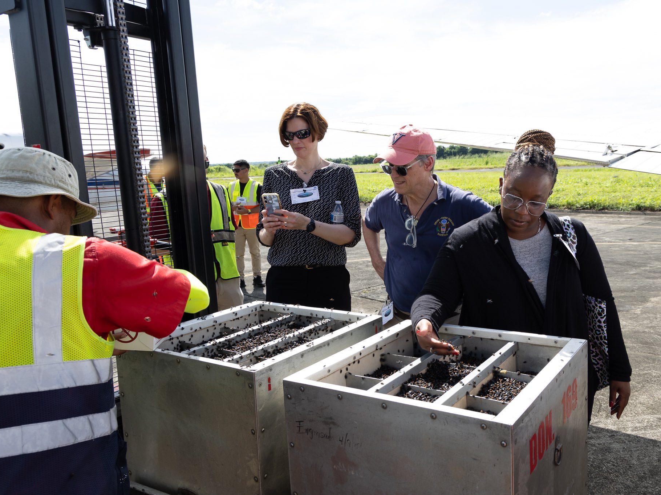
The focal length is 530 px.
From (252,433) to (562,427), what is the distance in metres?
1.09

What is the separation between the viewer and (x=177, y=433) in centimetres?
216

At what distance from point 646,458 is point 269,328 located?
267 cm

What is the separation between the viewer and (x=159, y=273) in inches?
65.0

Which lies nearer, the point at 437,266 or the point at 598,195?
the point at 437,266

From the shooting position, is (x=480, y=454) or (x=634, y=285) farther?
(x=634, y=285)

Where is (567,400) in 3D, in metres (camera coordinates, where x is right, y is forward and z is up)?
(0.84, 1.90, -0.55)

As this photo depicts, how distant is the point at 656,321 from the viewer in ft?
21.2

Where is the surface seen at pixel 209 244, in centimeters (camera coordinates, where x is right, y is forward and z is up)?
(-75, 326, 2)

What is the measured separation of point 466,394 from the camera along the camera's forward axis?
1.81 metres

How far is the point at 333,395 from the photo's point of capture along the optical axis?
169 centimetres

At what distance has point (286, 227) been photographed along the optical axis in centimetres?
323

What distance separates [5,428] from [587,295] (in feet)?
7.65

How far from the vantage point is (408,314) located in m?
3.09

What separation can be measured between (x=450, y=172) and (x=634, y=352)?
57404 mm

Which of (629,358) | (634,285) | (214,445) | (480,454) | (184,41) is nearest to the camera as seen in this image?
(480,454)

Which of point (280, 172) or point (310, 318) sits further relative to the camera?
point (280, 172)

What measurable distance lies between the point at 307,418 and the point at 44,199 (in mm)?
1127

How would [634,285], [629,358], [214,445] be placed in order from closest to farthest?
[214,445]
[629,358]
[634,285]

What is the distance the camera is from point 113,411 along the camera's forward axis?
5.44 ft

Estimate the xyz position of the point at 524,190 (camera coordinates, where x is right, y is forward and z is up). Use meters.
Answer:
(0.84, 2.32, 0.25)

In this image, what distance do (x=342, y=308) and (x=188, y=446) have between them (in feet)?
5.25

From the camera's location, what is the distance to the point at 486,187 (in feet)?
114
